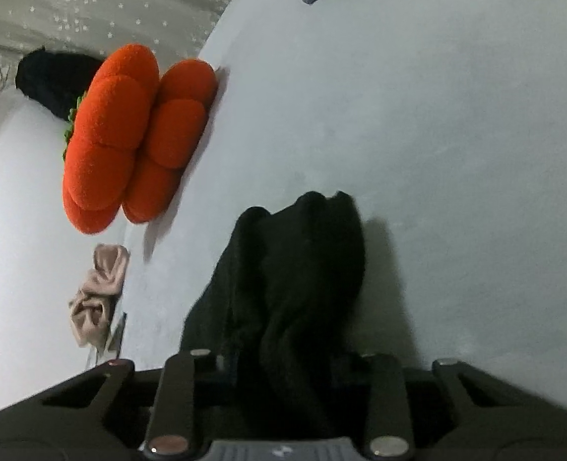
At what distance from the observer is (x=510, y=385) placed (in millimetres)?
76

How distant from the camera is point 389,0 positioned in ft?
0.672

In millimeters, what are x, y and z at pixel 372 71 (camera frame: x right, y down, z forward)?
(51, -91, 198)

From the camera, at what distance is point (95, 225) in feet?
1.950

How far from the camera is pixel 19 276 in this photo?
1.617 m

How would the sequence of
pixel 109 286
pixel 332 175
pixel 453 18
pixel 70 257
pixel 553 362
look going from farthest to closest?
pixel 70 257 > pixel 109 286 > pixel 332 175 > pixel 453 18 > pixel 553 362

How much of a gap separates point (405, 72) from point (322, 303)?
0.404ft

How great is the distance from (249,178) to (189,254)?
13.8 centimetres

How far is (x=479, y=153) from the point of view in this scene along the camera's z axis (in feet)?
0.376

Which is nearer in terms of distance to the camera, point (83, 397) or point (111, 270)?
point (83, 397)

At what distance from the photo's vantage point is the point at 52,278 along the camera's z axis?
173.4 centimetres

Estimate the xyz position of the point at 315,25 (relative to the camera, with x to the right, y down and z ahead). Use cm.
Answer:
(3.0, -18.9, 31.0)

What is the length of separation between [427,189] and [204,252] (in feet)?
0.863

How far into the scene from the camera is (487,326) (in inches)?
3.65

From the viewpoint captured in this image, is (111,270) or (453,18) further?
(111,270)

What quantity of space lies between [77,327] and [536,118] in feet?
3.294

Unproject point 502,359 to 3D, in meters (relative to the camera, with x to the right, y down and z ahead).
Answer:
(0.059, 0.034, 0.084)

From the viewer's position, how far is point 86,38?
6.869 feet

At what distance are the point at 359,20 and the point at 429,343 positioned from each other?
8.85 inches

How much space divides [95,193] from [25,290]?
60.57 inches

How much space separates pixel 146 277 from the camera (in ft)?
2.064

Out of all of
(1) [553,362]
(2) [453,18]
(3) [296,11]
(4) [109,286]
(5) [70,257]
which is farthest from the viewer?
(5) [70,257]

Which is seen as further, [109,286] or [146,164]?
[109,286]
